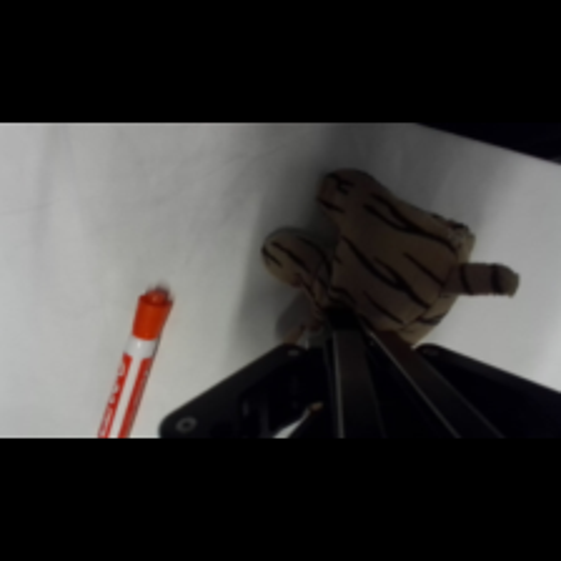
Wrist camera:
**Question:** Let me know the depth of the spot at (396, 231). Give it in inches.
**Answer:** 5.7 inches

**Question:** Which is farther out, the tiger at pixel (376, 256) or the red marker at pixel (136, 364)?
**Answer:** the red marker

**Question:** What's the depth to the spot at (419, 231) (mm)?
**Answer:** 141 millimetres

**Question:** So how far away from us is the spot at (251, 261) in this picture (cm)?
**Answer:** 18.7 centimetres

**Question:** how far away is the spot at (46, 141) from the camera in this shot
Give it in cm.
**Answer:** 17.1 centimetres

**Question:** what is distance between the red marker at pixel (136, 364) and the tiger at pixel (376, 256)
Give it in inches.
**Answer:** 6.0 inches

